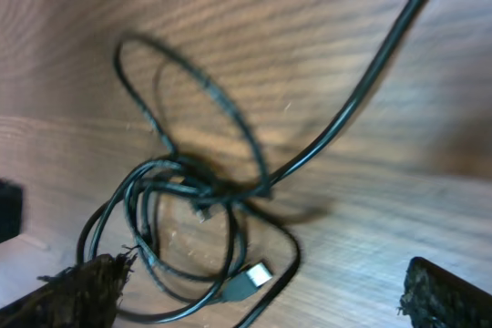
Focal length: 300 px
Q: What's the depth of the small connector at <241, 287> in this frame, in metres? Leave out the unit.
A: 0.197
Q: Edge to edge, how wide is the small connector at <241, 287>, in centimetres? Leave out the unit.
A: 1.6
